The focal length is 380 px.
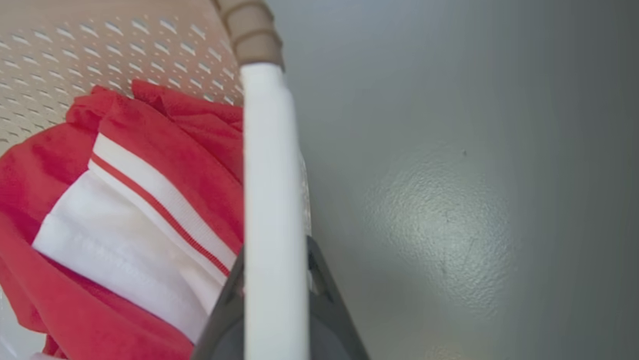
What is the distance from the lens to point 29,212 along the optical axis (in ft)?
0.487

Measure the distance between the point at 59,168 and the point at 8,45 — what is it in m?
0.062

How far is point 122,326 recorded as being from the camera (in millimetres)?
123

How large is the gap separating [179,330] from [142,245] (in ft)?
0.119

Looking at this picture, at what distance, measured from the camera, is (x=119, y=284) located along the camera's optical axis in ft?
0.438

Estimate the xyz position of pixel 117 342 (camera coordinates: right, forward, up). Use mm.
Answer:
(-71, 120, -57)

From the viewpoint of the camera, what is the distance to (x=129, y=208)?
143 millimetres

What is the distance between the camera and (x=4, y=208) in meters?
0.148

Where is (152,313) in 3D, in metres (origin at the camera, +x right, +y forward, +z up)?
(-0.063, 0.133, -0.051)

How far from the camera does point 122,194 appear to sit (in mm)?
144

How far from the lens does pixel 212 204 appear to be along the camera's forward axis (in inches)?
5.81

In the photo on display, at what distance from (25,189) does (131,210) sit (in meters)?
0.058

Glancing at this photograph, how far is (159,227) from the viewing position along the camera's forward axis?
0.140 meters

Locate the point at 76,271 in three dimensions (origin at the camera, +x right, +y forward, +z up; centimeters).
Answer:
(-9.5, 13.3, -3.6)

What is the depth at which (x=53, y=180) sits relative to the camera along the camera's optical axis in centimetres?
15.3
